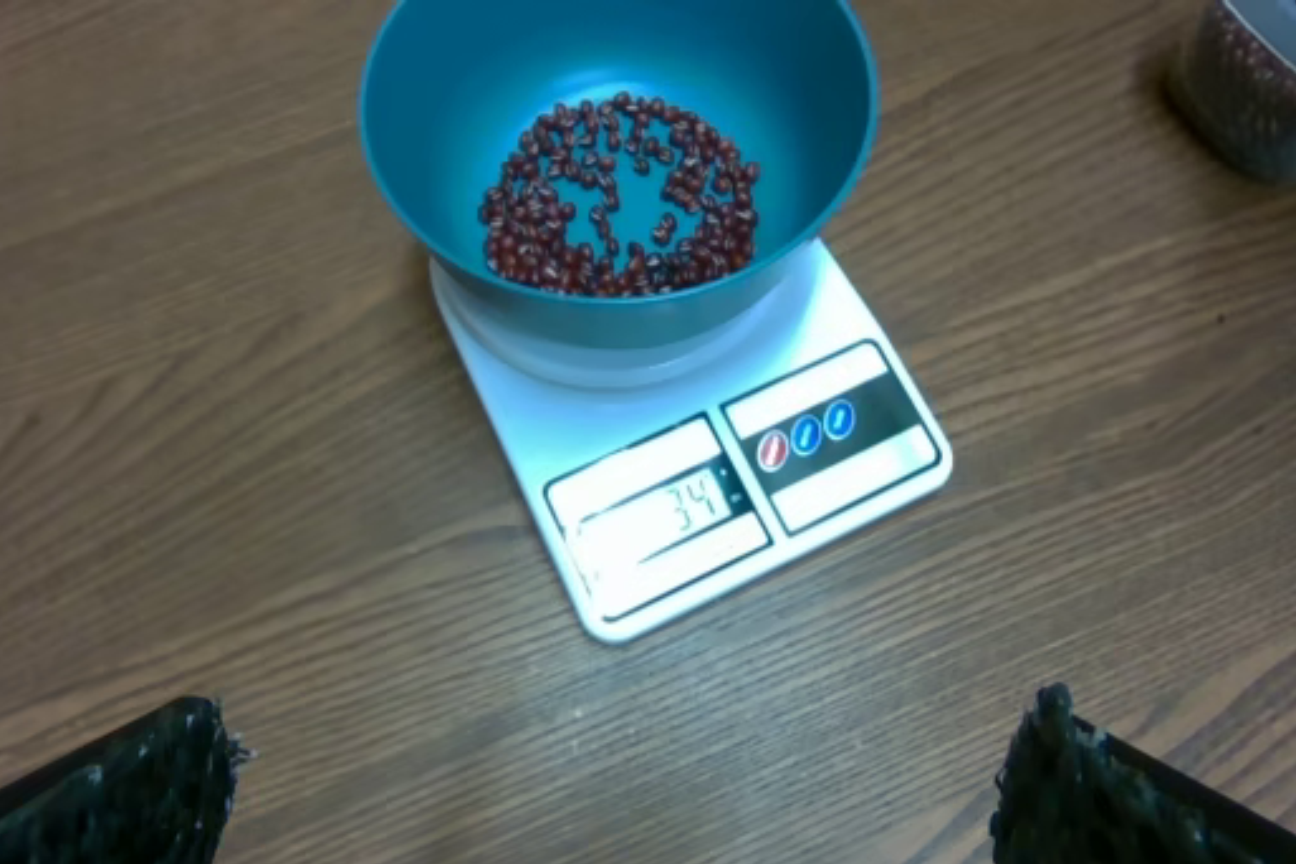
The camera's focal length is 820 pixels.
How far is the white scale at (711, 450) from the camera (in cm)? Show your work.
Physical size ≈ 14.9 cm
Opposite edges: (512, 461), (860, 298)
Size in pixels = sqrt((860 - 512)^2 + (461 - 298)^2) = 384 px
Distance from the camera = focal length * physical size / size in pixels = 820 * 14.9 / 384 = 31.8 cm
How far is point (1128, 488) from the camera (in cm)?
31.6
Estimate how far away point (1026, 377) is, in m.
0.335
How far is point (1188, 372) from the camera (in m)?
0.334
